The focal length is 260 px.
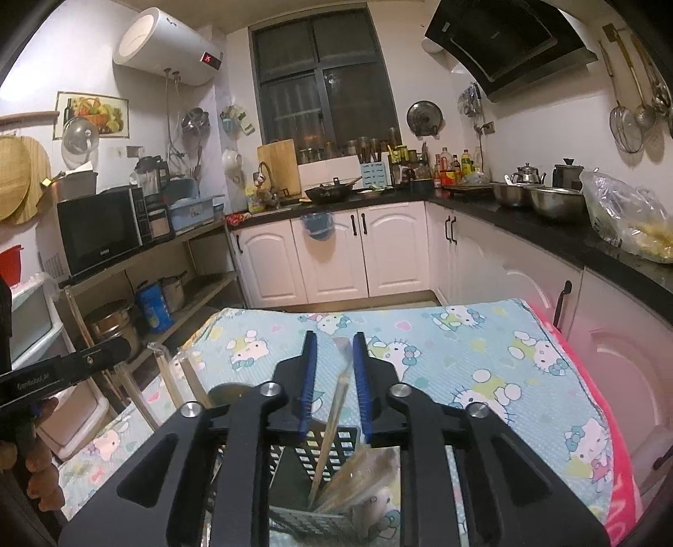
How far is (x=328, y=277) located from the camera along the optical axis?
166.1 centimetres

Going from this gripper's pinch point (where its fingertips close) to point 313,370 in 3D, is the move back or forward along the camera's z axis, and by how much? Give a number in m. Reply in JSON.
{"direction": "back", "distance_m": 0.034}

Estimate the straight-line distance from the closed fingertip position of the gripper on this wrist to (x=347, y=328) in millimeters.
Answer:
399

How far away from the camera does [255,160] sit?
6.353 ft

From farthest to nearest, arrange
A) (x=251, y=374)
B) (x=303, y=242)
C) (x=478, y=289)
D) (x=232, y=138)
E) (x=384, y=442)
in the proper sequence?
(x=232, y=138) → (x=303, y=242) → (x=478, y=289) → (x=251, y=374) → (x=384, y=442)

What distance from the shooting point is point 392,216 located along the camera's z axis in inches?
58.25

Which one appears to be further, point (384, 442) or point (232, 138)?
point (232, 138)

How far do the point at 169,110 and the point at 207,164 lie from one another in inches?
22.51

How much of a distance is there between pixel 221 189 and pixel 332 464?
1.96 meters

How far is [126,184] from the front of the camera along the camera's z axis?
1.06 m

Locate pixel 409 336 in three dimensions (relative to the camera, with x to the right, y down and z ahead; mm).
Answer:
(139, 111, 456)

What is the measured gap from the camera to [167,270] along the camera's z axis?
4.655 ft

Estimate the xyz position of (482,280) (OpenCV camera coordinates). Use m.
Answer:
(0.521, 0.011, 0.804)

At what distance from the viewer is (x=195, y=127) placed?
1.47 meters

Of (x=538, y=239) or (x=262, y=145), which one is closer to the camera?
(x=538, y=239)

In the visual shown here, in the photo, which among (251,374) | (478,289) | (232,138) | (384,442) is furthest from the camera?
(232,138)

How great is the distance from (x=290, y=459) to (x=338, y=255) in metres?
1.45

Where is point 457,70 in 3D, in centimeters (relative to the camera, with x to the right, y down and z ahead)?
(97.5, -163.4, 138.0)

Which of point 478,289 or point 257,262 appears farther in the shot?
point 257,262

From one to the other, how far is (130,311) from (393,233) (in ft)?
4.66

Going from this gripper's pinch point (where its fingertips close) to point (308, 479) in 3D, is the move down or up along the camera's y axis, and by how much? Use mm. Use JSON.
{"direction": "down", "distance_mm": 167}

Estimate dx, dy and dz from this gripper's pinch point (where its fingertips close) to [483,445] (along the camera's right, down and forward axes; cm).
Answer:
(3.9, 0.9, -7.9)

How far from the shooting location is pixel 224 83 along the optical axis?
62.92 inches

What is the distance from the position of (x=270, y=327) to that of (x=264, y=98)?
7.255 feet

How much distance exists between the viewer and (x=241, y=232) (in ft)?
5.22

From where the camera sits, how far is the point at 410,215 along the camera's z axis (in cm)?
146.5

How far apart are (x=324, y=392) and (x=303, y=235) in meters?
1.29
